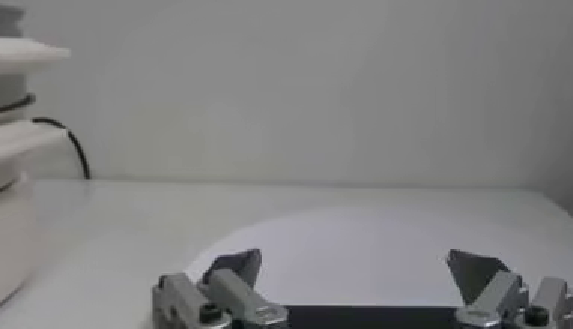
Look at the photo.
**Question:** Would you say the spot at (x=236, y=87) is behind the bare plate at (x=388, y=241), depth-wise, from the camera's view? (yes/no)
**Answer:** Yes

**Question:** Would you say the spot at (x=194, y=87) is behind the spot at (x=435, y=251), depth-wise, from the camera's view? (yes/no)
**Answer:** Yes

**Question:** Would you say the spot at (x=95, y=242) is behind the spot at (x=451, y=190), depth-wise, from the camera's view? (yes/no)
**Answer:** No

